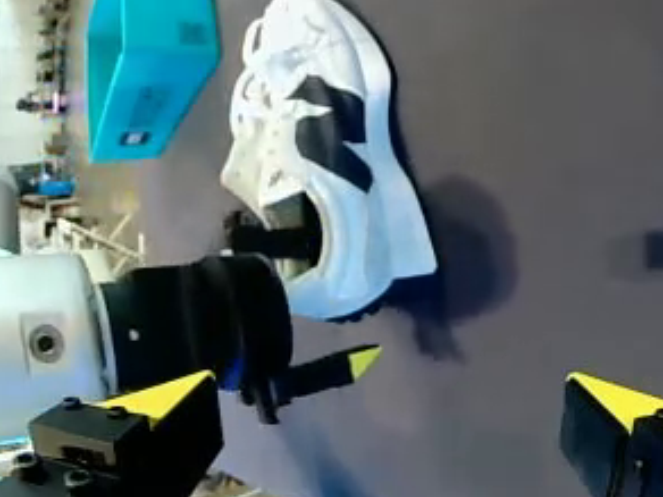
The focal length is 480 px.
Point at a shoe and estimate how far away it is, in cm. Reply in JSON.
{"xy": [312, 150], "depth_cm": 32.7}
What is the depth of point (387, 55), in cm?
37.7
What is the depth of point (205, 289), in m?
0.228
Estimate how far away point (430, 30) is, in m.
0.341
